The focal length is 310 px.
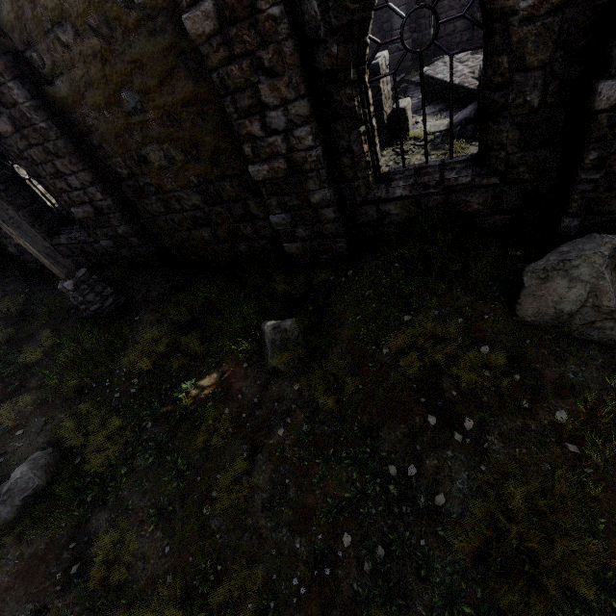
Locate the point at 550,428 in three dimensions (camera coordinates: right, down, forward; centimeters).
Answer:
(252, 126, 321)

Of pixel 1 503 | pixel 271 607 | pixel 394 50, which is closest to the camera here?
pixel 271 607

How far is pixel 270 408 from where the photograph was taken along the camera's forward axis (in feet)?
16.4

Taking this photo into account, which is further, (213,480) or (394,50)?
(394,50)

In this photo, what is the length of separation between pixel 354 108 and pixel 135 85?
3756 mm

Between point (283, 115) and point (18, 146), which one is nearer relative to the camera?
point (283, 115)

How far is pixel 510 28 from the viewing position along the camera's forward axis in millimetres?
3432

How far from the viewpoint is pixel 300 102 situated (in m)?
4.34

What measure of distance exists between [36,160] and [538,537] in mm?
10366

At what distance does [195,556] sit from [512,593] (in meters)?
3.50

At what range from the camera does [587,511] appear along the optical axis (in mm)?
2740

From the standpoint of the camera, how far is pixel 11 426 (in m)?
6.18

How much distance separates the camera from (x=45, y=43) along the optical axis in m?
5.14

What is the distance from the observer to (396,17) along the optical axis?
13.5 meters

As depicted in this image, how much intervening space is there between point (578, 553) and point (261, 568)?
3153 millimetres

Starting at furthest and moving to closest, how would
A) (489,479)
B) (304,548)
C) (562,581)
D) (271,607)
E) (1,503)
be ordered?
(1,503) → (304,548) → (271,607) → (489,479) → (562,581)

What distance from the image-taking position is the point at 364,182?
5.27m

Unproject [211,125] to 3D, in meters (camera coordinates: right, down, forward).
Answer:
(-1.67, -3.15, 5.32)

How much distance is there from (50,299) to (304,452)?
9122 mm

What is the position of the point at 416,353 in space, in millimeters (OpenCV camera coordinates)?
(1475, 623, 4195)

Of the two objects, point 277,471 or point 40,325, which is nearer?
point 277,471

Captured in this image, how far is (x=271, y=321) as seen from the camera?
583cm

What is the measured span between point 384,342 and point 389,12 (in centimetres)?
1647
